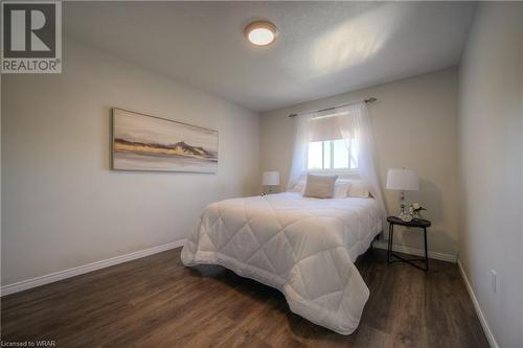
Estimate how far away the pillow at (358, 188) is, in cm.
302.5
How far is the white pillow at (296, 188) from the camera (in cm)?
361.7
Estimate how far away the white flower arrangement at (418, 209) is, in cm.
249.2
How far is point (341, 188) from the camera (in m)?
3.080
